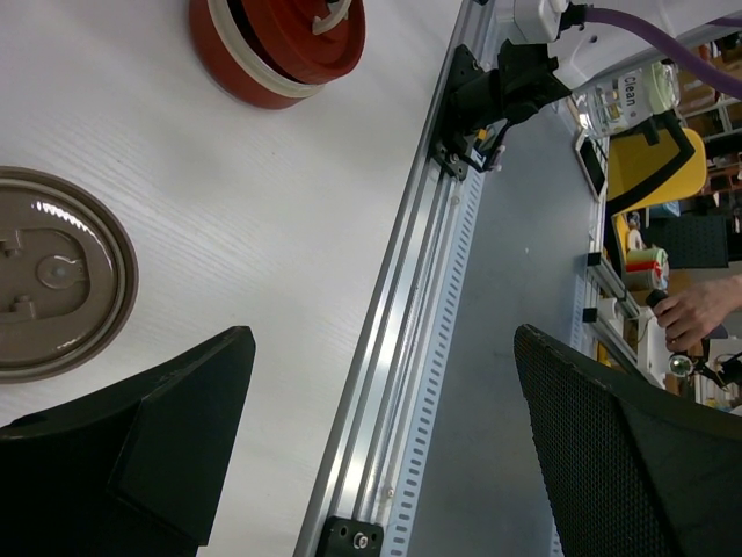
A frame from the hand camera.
Operator: Looking down from my wrist, is the round beige lid seen at <67, 261> off to my left?
Robot: Yes
Operator: What left-right shift would put the TCP in line with the red lid seen at <315, 58>?
Robot: 48 millimetres left
Operator: If the gripper moves 210 millimetres in the direction it points, is it still short of the round beige lid seen at <67, 261>, or not?
Robot: No
